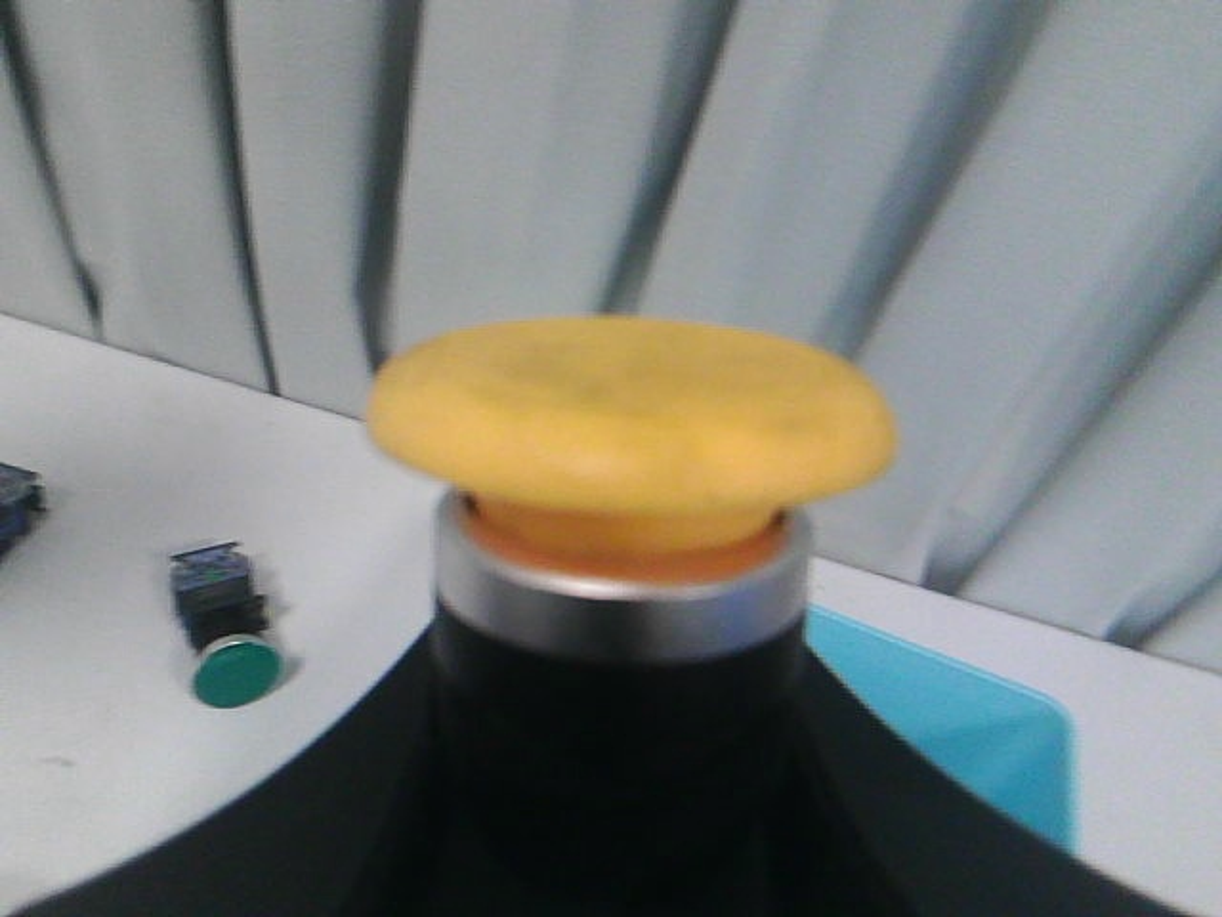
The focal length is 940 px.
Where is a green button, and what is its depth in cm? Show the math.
Position in the image: (235, 673)
Edges: (197, 672), (279, 672)
Apparent span = 279 - 197 = 82 px
True span ≈ 3.6 cm
Distance from the camera = focal length · true span / apparent span = 940 · 3.6 / 82 = 41.3 cm
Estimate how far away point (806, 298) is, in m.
0.464
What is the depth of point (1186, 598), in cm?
54.6
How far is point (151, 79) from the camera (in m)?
0.455
